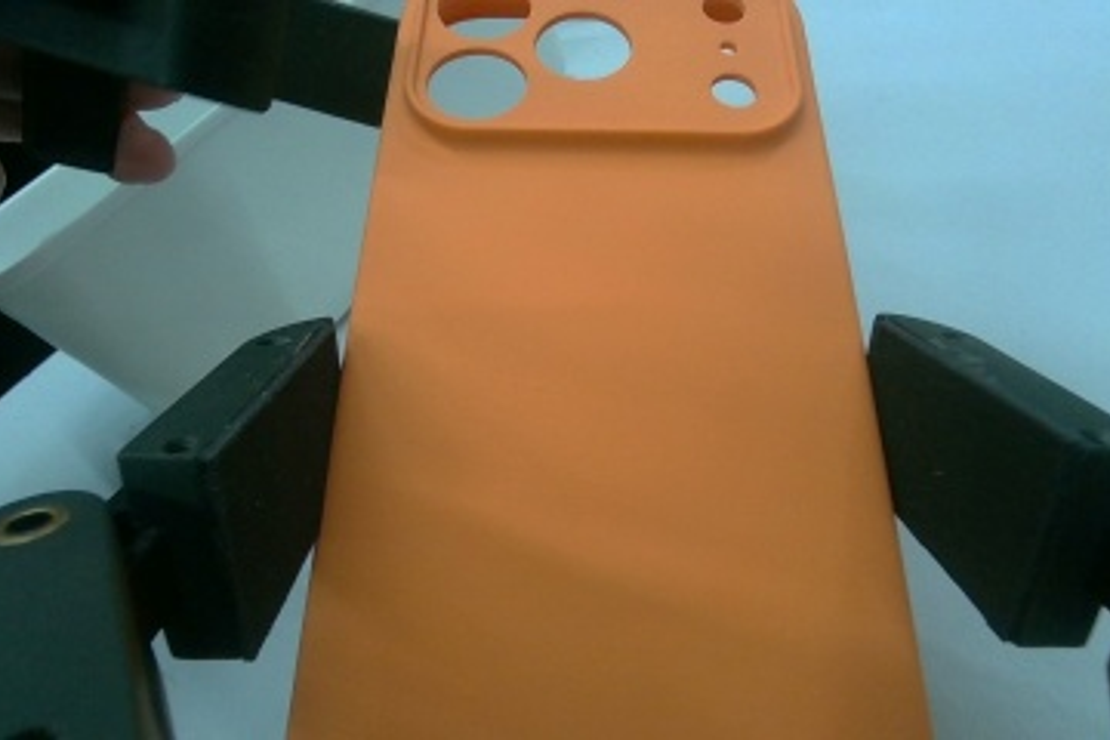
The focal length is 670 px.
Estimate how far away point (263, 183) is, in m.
0.240
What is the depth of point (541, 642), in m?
0.073
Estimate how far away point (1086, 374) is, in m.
0.146
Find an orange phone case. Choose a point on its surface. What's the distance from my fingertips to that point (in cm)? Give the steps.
Where the fingertips would meet: at (606, 408), depth ~ 11.2 cm
Orange phone case: at (605, 565), depth ~ 7.6 cm
Forward = object depth - fingertip depth = 7.6 - 11.2 = -3.6 cm
Right of the fingertips ~ -0.3 cm
Down from the fingertips ~ 1.6 cm
Total distance = sqrt(forward**2 + right**2 + down**2) = sqrt((-3.6)**2 + (-0.3)**2 + 1.6**2) = 4.0 cm
